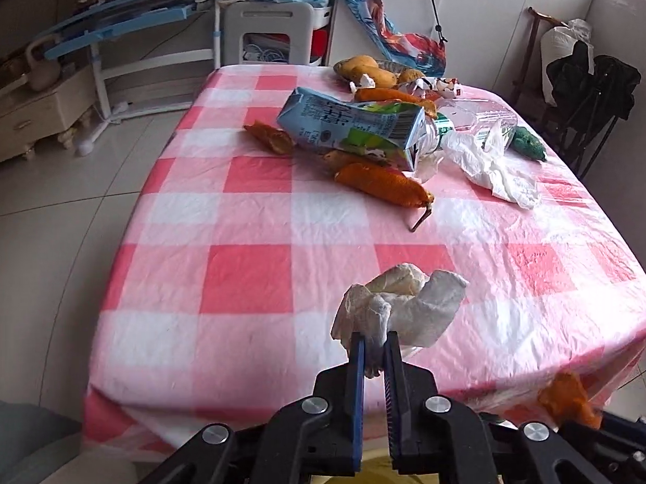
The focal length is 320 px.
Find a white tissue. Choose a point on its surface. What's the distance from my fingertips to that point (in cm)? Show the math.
Where the fingertips would meet: at (368, 344), depth ≈ 13.1 cm
White tissue: at (404, 302), depth ≈ 12.6 cm
Ahead = object depth - fingertip depth = 12.6 - 13.1 = -0.5 cm
Right of the fingertips ≈ 1.4 cm
Down from the fingertips ≈ -1.9 cm
Total distance = √(ahead² + right² + down²) = √((-0.5)² + 1.4² + (-1.9)²) = 2.4 cm
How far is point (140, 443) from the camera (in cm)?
17.2
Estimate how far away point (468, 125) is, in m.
0.285
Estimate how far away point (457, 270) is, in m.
0.223
